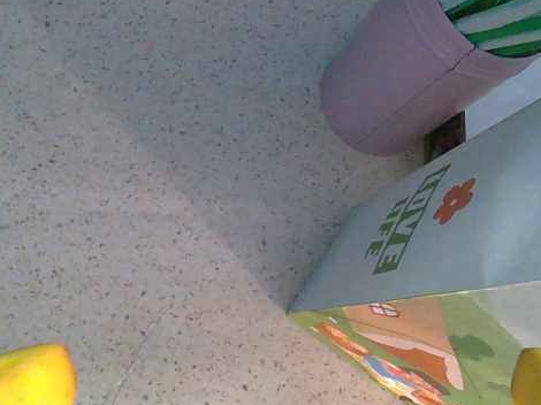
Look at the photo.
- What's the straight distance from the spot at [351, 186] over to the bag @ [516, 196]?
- 22.5 centimetres
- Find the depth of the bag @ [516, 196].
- 15.6 centimetres
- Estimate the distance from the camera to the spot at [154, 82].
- 35.5 centimetres
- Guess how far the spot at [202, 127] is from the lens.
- 35.6 centimetres
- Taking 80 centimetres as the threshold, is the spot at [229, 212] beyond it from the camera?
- No
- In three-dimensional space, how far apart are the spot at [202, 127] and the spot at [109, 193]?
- 8.7 centimetres
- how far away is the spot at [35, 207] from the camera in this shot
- 30.8 centimetres
